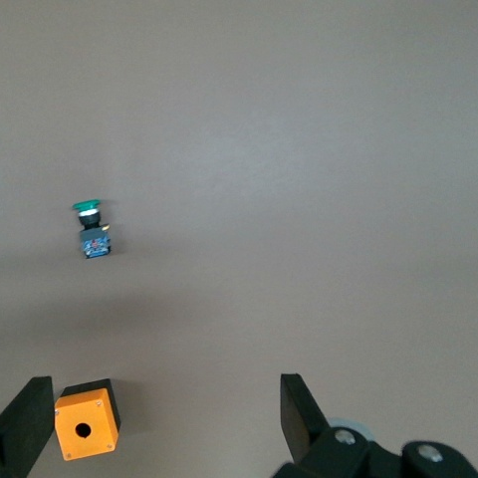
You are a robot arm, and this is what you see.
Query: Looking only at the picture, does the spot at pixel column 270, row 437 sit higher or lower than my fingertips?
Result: The spot at pixel column 270, row 437 is lower in the picture.
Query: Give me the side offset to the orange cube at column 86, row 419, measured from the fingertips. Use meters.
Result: Looks like 0.131 m left.
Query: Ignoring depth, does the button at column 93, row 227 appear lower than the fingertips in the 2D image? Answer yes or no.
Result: No.
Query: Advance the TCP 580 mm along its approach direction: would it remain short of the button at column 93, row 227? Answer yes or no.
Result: no
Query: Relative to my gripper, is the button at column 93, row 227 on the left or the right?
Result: The answer is left.
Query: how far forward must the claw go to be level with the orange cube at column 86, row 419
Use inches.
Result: Still 13.2 in.
